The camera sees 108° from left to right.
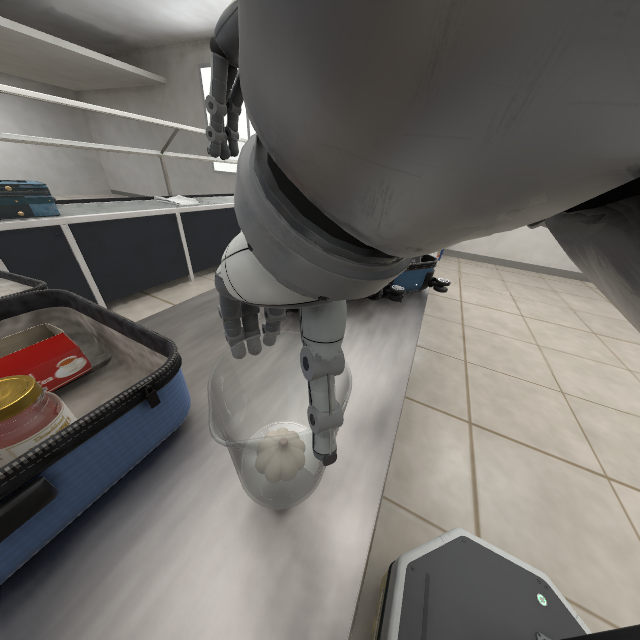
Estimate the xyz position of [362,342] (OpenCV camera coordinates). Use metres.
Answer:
(0.103, 0.055, 0.565)

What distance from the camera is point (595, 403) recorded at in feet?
5.024

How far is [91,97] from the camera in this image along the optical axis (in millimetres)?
6550

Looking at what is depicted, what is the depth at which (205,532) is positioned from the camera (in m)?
0.253

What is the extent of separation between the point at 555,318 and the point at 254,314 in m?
3.493

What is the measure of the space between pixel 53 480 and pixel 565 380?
2534 millimetres

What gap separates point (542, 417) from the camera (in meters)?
1.403

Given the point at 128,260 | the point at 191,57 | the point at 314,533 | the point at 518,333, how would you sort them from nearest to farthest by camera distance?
the point at 314,533 < the point at 128,260 < the point at 518,333 < the point at 191,57

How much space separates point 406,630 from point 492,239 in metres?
4.912

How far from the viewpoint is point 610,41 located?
1.8 cm

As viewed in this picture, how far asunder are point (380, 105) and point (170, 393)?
356 millimetres

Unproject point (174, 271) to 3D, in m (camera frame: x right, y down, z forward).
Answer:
(-1.501, -0.500, 2.406)

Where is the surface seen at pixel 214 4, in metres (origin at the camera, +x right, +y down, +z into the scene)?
(-1.619, -4.841, 3.578)

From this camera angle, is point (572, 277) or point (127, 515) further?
point (572, 277)

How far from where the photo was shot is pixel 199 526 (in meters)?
0.257

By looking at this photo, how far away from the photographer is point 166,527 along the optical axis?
254mm

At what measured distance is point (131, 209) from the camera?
201.5 cm

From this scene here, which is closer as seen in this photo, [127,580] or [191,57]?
[127,580]

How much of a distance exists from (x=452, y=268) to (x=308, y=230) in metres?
4.369

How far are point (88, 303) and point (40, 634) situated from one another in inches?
14.90

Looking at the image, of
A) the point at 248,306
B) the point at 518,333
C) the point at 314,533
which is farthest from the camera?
the point at 518,333

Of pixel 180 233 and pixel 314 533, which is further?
pixel 180 233

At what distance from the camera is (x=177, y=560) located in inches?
9.20
